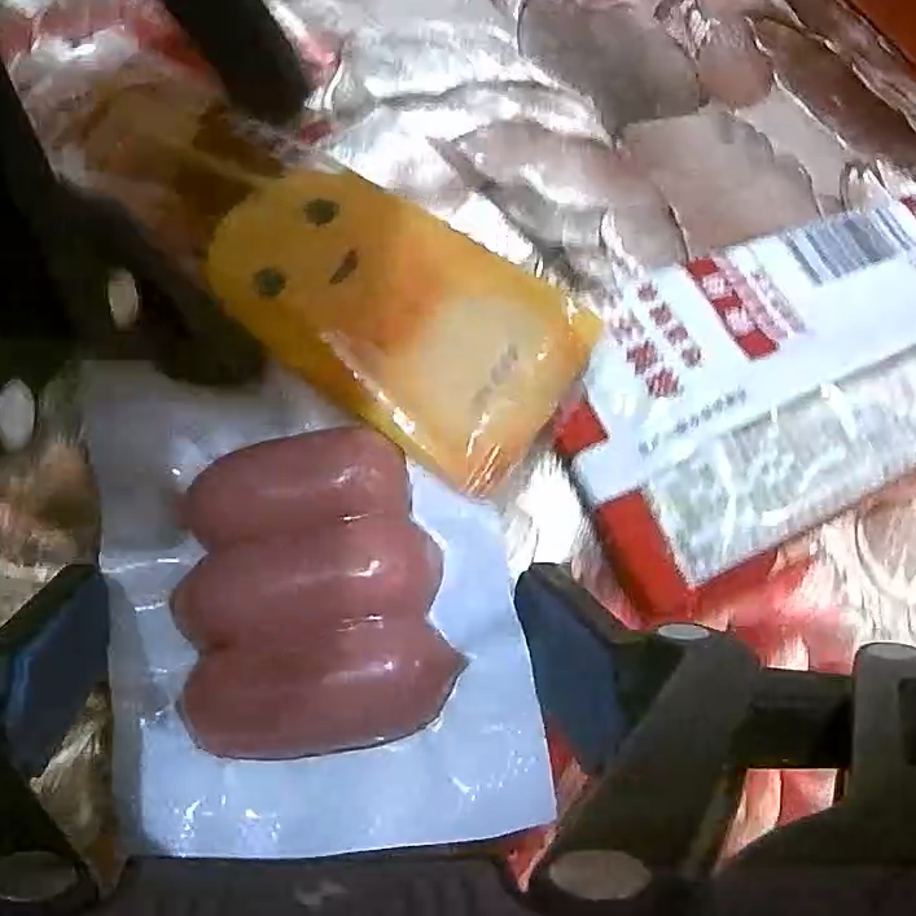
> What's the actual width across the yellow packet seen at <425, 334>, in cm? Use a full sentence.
To grasp the yellow packet seen at <425, 334>, the gripper must open about 3.7 cm.
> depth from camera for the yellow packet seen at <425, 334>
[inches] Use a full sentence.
Relative to the camera, the yellow packet seen at <425, 334> sits at a depth of 6.6 in.
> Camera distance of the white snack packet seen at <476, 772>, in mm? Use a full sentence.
The white snack packet seen at <476, 772> sits 130 mm from the camera.
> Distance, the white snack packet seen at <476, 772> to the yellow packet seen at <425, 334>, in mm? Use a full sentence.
Measured in 3D, the distance from the white snack packet seen at <476, 772> to the yellow packet seen at <425, 334> is 75 mm.
